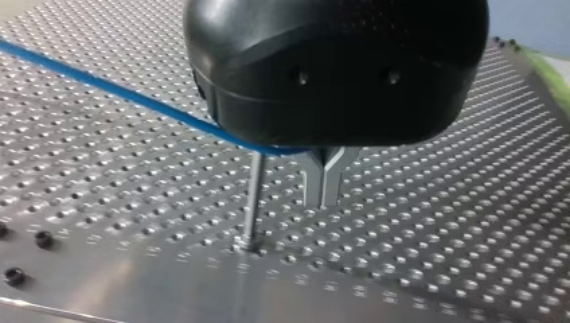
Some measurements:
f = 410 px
### The thin metal post at [252, 195] or the surface at [467, 190], farther from camera?
the surface at [467, 190]

### How far are the thin metal post at [252, 195] and the surface at [467, 190] from each other? Round it.
23 centimeters

### I need to know which of the surface at [174, 19] and the surface at [62, 185] is farther from the camera.
the surface at [174, 19]

### Would you say the surface at [451, 152] lies more than 78 centimeters from where the camera is? Reply YES or NO.
NO

### The surface at [62, 185] and the surface at [553, 225]: distance? Round it.
41 centimeters

### The surface at [553, 225] vs the surface at [300, 268], which is nearer the lens?
the surface at [300, 268]

